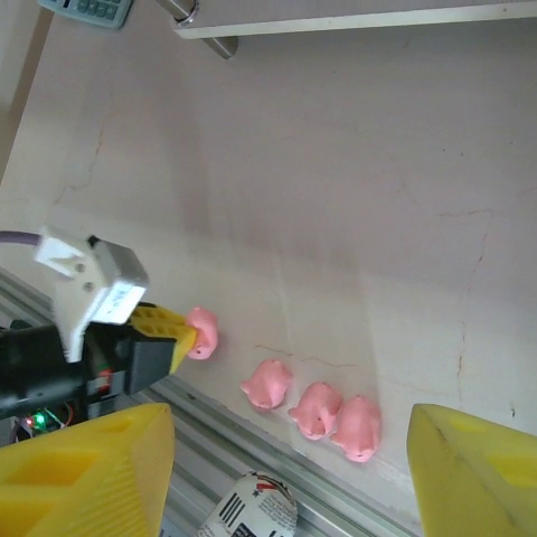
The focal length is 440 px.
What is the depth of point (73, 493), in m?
0.059
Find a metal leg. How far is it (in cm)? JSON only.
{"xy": [224, 45], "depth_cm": 43.9}
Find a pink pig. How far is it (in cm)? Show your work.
Position in the image: (316, 411)
Endpoints: (301, 431), (334, 389)
Apparent span = √((334 − 301)² + (431 − 389)²) = 53 px
Physical span ≈ 4.1 cm
Distance = focal length × physical span ÷ apparent span = 440 × 4.1 ÷ 53 = 34.0 cm
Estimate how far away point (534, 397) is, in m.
0.284
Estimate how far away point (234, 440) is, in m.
0.392
